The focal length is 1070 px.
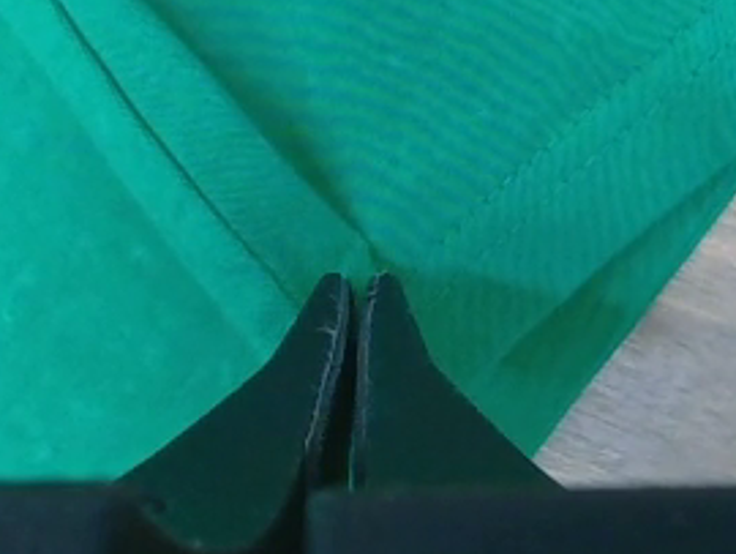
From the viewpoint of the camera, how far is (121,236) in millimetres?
182

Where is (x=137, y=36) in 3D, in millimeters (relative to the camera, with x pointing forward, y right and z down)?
(169, -37, -38)

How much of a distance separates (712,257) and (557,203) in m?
0.028

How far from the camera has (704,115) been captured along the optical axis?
0.526 feet

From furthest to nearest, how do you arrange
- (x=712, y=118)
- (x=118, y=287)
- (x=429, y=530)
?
1. (x=118, y=287)
2. (x=712, y=118)
3. (x=429, y=530)

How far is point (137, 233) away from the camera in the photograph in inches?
7.15

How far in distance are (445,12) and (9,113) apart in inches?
2.94

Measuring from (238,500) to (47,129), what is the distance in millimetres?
117

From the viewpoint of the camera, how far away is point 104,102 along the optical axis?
173mm

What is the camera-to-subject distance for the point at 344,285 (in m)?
0.145

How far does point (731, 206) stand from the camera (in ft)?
0.552

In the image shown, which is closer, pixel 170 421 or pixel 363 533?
pixel 363 533

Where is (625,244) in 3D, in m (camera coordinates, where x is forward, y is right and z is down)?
(0.168, 0.041, -0.005)

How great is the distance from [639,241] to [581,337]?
19 millimetres

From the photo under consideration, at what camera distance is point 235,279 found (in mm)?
179

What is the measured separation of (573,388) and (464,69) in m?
0.056

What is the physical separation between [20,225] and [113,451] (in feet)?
0.142

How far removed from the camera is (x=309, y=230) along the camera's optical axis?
17.4 cm

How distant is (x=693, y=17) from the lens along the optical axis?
15.7 cm

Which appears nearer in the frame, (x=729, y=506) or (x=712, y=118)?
(x=729, y=506)

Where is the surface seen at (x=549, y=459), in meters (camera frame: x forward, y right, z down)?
(0.187, 0.031, 0.031)

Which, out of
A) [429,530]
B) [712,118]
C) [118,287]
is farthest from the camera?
[118,287]
